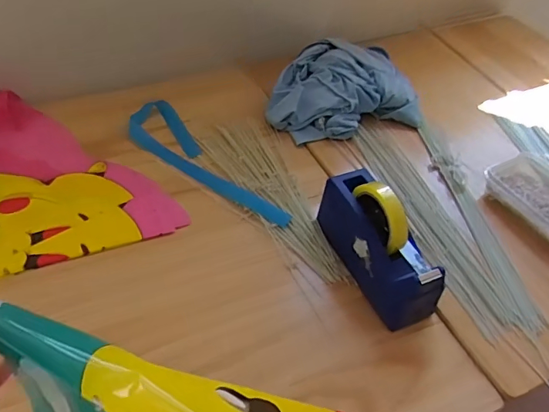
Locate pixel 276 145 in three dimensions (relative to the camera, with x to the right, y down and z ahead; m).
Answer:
(0.003, -0.107, 0.835)

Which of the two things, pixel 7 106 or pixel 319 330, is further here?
pixel 7 106

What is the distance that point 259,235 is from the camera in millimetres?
687

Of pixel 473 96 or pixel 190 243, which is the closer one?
pixel 190 243

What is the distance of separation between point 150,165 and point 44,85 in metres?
0.632

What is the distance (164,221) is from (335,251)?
0.251m

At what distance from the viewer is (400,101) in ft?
2.915

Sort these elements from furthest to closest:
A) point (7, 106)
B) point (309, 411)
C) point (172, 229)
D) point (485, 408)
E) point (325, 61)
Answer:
1. point (325, 61)
2. point (7, 106)
3. point (172, 229)
4. point (485, 408)
5. point (309, 411)

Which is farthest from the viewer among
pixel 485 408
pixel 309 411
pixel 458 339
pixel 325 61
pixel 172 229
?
pixel 325 61

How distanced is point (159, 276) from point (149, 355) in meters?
0.109

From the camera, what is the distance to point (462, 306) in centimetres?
63.0

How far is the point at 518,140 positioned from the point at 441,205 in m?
0.254

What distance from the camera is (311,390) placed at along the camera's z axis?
543 mm

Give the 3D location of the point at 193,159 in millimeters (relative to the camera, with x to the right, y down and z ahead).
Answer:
(-137, -79, 798)

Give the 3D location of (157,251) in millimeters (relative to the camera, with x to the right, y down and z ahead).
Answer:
(-160, 62, 648)

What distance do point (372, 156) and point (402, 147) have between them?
0.222ft

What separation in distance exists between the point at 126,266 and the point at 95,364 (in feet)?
1.263

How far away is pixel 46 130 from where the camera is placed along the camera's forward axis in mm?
782

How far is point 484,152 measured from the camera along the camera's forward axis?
2.753 ft

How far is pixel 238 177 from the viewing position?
0.760 meters

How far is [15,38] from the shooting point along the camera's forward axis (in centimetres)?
117.6

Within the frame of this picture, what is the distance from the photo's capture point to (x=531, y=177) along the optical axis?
30.99 inches

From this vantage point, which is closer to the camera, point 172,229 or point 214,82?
point 172,229
